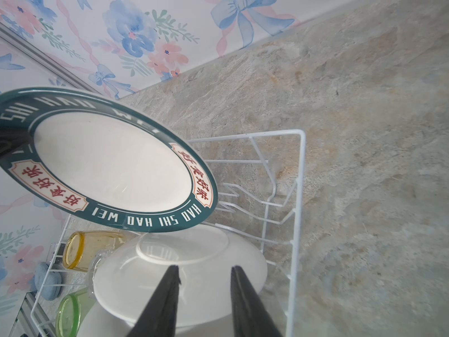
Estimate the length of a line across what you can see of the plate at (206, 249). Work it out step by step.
True size ~ 17.5 cm
Opposite edges: (94, 292), (266, 263)
Apparent size = sqrt((266 - 94)**2 + (292 - 263)**2) = 174 px
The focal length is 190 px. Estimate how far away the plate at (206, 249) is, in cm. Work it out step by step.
Distance from the camera = focal length * true size / apparent size = 190 * 17.5 / 174 = 19.1 cm
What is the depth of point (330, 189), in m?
0.255
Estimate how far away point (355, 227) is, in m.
0.227
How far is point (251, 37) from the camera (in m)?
0.450
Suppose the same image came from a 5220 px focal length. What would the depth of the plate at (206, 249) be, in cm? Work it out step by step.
Distance from the camera = focal length * true size / apparent size = 5220 * 17.5 / 174 = 525.0 cm
